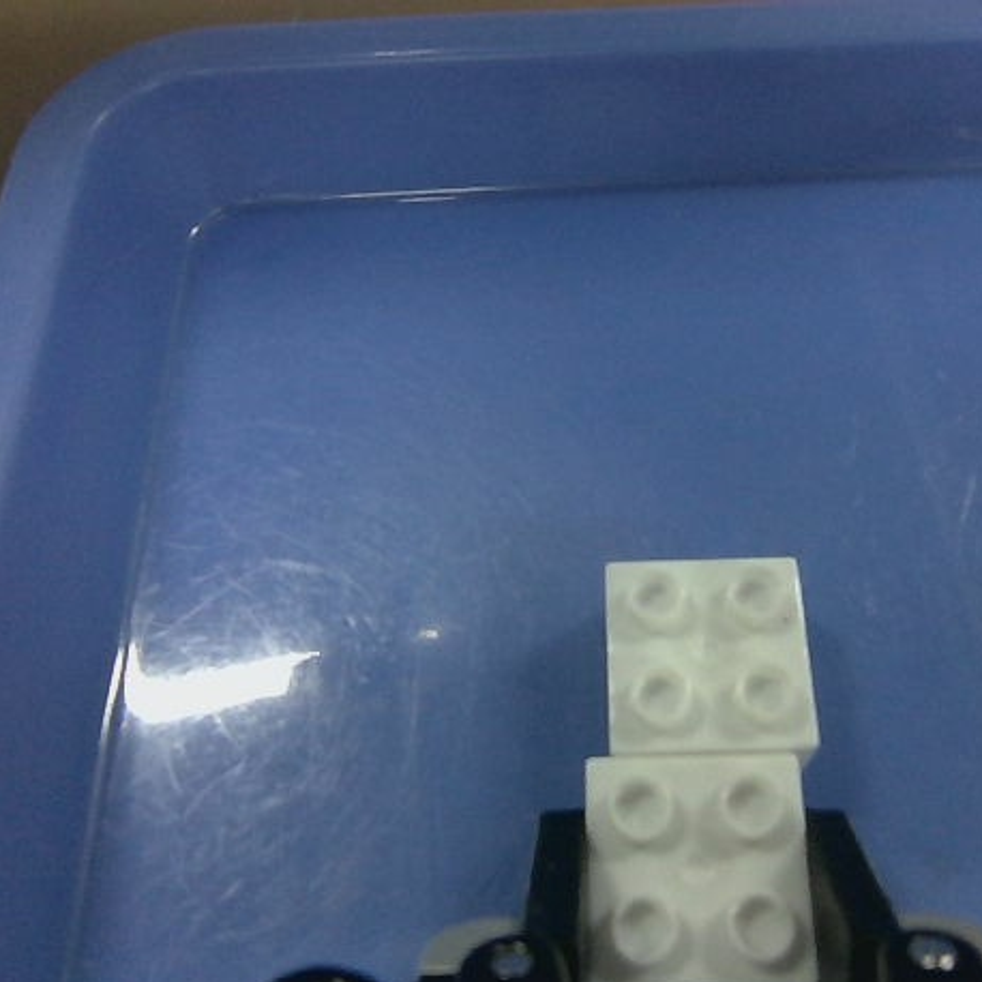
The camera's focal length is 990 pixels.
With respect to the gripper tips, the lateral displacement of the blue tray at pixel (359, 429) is 65 mm left.
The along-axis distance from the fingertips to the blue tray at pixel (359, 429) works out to 49 mm.
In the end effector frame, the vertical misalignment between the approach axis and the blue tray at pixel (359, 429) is 72 mm up.
